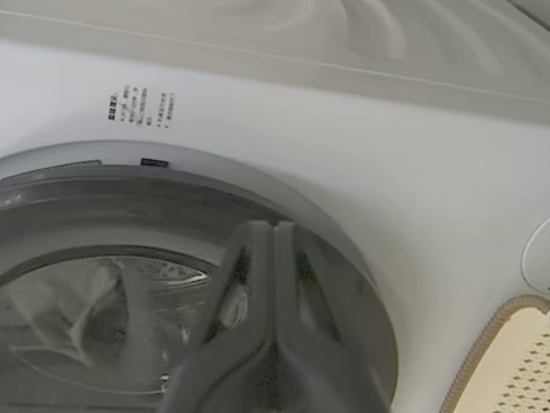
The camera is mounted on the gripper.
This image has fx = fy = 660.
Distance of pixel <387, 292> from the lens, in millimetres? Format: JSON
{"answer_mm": 586}

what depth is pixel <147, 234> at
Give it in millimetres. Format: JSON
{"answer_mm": 480}

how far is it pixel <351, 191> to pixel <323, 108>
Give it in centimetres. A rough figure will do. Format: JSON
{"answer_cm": 8}

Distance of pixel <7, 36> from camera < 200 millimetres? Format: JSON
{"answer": false}

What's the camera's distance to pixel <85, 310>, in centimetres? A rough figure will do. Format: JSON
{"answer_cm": 61}

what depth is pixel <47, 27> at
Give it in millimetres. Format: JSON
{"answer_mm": 443}

